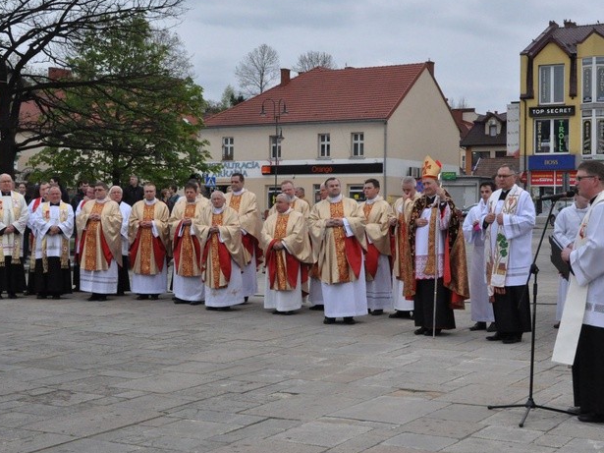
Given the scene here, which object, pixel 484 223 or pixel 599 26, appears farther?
pixel 599 26

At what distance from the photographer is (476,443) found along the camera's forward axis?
20.9 feet

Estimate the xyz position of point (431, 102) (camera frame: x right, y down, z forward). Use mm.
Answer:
(7754, -7402, 58859)

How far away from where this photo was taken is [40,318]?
524 inches

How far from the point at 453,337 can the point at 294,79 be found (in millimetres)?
50039

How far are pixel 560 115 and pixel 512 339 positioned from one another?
4594cm

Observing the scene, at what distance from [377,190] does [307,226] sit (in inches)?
45.9

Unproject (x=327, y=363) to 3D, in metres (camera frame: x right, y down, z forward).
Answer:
(0.25, 1.33, 9.65)

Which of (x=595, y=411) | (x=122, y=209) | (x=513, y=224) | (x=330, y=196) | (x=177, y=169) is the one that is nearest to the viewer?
(x=595, y=411)

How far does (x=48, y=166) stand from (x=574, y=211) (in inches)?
1502

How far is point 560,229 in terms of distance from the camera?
1188cm

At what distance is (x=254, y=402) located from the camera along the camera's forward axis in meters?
7.81

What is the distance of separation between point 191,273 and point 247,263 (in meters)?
0.91

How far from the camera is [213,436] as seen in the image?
6.68 m

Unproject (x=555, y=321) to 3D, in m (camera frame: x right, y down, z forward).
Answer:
(3.28, 1.23, 12.71)

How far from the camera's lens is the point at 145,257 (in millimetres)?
16114

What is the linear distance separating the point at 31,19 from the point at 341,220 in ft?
61.6

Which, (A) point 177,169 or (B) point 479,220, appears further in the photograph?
(A) point 177,169

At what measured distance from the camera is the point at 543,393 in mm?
8052

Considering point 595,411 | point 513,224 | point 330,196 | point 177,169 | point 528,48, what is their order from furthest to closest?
point 528,48 > point 177,169 > point 330,196 > point 513,224 > point 595,411

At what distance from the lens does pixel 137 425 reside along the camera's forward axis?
7023 millimetres

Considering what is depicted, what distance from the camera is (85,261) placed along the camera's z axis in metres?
16.2
